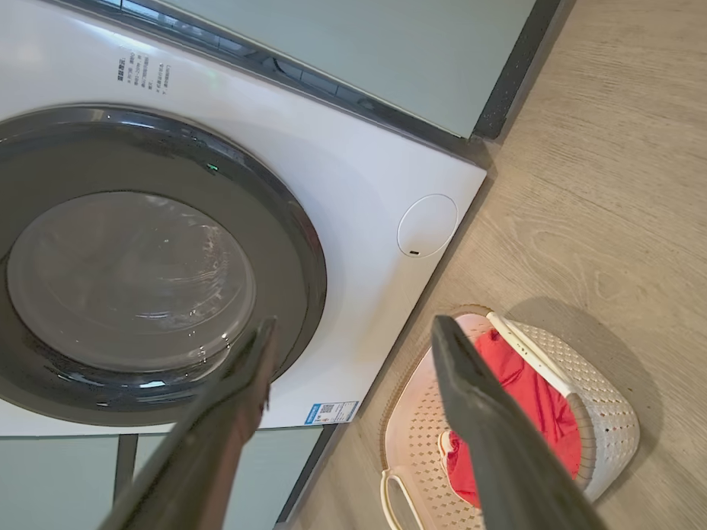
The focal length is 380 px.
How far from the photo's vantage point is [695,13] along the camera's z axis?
0.399 metres

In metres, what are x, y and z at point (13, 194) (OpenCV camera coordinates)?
(-0.360, -0.075, 0.383)

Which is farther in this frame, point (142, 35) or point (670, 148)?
point (670, 148)

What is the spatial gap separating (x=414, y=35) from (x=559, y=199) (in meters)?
0.291

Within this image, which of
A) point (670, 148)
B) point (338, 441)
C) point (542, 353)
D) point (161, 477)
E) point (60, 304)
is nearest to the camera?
point (161, 477)

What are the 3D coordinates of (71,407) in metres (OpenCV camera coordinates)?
(-0.405, 0.205, 0.526)

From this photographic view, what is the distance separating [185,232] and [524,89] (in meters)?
0.556

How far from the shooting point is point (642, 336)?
15.82 inches

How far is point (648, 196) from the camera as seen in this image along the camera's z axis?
0.419 meters

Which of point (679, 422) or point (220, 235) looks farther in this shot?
point (220, 235)

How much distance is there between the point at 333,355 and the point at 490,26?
567mm

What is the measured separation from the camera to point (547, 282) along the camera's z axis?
0.513 metres

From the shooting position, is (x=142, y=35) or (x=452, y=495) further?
(x=452, y=495)

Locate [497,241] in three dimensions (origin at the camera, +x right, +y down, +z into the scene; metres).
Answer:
(0.227, -0.037, 0.595)

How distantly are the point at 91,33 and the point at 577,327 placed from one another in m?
0.625

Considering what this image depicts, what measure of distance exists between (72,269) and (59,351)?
131mm

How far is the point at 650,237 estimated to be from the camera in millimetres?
411

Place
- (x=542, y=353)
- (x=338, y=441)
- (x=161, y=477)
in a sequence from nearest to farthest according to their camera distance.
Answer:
(x=161, y=477) < (x=542, y=353) < (x=338, y=441)

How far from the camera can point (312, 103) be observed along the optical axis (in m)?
0.454

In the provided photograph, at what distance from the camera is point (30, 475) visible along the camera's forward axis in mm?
609

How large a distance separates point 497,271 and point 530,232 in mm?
78

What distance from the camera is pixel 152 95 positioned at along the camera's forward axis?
1.288 ft

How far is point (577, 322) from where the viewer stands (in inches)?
18.37
